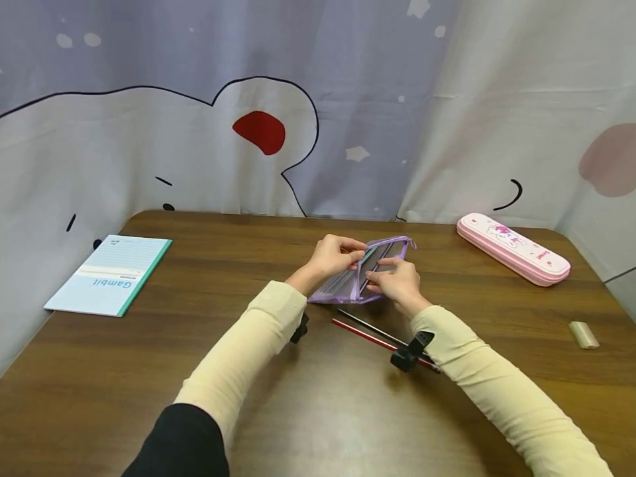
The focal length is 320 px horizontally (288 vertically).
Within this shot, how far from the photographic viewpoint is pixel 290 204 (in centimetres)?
76.9

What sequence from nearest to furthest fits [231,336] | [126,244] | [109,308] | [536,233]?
[231,336], [109,308], [126,244], [536,233]

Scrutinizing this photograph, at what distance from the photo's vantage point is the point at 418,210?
0.762 metres

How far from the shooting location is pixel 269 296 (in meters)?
0.404

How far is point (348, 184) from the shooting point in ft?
2.353

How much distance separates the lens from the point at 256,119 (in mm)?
610

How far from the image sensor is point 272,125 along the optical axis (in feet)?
2.044

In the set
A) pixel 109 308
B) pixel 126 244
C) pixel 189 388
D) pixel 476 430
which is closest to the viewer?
pixel 189 388

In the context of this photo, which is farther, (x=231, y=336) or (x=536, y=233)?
(x=536, y=233)

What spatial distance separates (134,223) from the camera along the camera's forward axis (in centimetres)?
76.2

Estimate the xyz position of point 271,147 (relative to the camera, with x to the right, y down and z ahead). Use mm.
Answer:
(-94, -204, 659)

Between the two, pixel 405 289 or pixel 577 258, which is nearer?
pixel 405 289

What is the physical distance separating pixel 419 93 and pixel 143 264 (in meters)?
0.629

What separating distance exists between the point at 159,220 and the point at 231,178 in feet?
0.718

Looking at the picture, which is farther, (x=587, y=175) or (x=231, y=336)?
(x=587, y=175)

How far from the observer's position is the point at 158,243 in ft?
2.271

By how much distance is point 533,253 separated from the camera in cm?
64.8

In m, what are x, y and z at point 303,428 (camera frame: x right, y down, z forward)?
(-0.020, 0.280, 0.431)

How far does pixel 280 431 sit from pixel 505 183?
67.0 centimetres

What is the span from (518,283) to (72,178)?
2.926 feet

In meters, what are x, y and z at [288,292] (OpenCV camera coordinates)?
(-0.038, 0.076, 0.415)

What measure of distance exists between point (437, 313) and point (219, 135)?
21.29 inches

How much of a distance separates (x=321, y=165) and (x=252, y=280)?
0.301 m
